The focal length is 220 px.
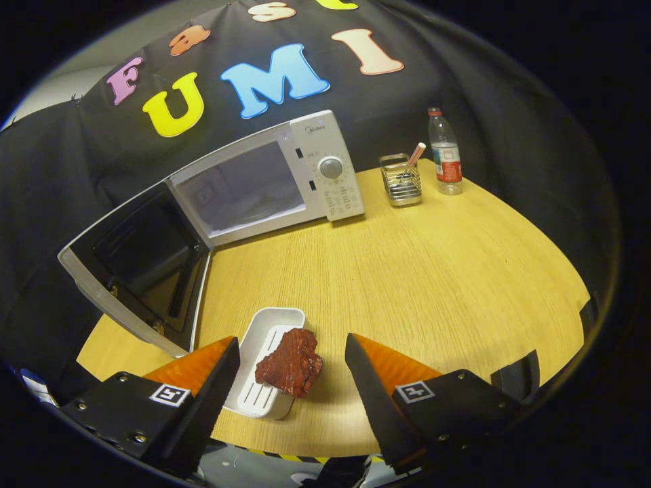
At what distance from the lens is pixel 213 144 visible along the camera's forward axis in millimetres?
719

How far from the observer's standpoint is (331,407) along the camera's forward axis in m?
0.163

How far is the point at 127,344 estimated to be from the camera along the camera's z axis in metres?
0.288

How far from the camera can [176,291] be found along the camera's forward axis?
0.285m

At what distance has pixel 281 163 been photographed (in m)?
0.390

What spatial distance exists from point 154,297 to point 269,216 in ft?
1.044

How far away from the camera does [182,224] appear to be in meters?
0.407

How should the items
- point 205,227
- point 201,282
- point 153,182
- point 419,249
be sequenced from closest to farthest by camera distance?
point 419,249
point 201,282
point 205,227
point 153,182

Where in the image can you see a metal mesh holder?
[401, 179]

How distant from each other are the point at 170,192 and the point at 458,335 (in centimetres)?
57.7

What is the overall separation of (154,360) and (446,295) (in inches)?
18.41

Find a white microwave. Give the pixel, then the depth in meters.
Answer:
(287,177), 0.419 meters

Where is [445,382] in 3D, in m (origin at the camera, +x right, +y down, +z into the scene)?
(0.054, 0.065, 0.066)

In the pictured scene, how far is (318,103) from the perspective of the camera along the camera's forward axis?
615mm

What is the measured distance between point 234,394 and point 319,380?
0.343ft

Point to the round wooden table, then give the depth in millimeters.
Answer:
(429, 271), 278 millimeters

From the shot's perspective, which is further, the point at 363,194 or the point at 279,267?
the point at 363,194

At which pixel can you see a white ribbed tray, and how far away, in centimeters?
(249, 369), 21.7 centimeters

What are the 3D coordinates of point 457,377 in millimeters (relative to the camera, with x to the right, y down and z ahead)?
(62, 65, 68)

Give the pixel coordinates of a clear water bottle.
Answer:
[445, 154]

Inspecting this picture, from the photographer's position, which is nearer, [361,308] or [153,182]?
[361,308]

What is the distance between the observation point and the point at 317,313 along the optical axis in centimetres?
27.9
